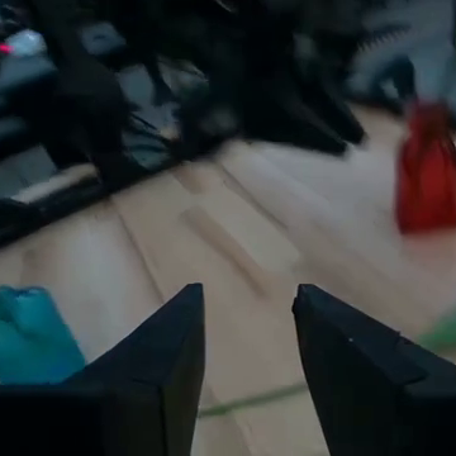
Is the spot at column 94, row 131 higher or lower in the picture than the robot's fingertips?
higher

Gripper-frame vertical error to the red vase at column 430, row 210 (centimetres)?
down 5.3 cm

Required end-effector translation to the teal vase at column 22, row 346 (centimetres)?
left 15.1 cm / down 12.8 cm / forward 15.4 cm

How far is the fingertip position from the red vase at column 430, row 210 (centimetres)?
30.2 cm

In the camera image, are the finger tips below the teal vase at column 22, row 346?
no

